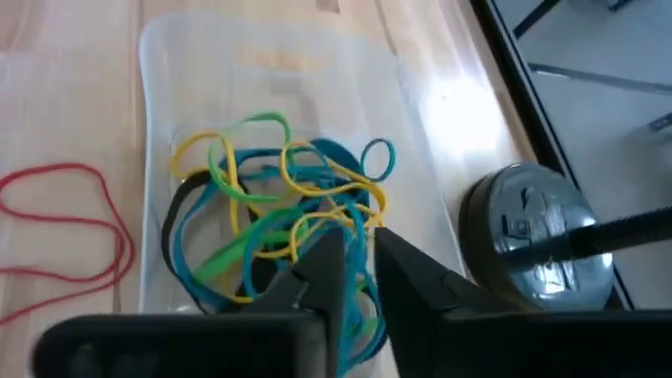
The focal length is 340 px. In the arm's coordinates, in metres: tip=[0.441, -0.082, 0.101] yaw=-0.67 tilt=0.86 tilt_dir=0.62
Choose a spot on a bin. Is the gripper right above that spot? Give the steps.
Bin: pixel (168, 63)
Spot straight below the gripper: (293, 296)
Offset right in the image ≈ -0.099 m
Offset up in the image ≈ 0.150 m
Image right, in the arm's axes = (cos(yaw), sin(yaw)) = (cos(-0.67), sin(-0.67)) = (0.784, -0.621)
Image up, in the arm's axes = (-sin(yaw), cos(yaw)) = (0.621, 0.784)
Move = offset right × image right + offset up × image up = -0.099 × (0.784, -0.621) + 0.150 × (0.621, 0.784) = (0.016, 0.179) m
New position = tip + move = (0.441, -0.082) + (0.016, 0.179) = (0.457, 0.097) m
Distance to move = √(0.016² + 0.179²) = 0.180 m
Lined up (within 0.02 m)? 0.180 ≥ 0.02, so no
